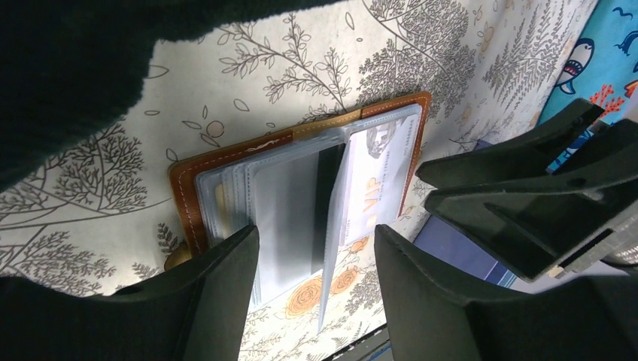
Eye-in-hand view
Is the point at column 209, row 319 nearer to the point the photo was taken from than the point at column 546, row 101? Yep.
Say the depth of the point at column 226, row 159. Roughly 13.5 cm from the viewpoint.
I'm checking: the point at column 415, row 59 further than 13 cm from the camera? Yep.
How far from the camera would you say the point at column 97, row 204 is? Maybe 11.4 cm.
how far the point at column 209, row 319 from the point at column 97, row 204 Just about 6.6 cm.
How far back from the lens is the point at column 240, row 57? The camera is 12.1 cm from the point at column 240, row 57.
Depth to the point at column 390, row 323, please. It's about 11.1 cm away.
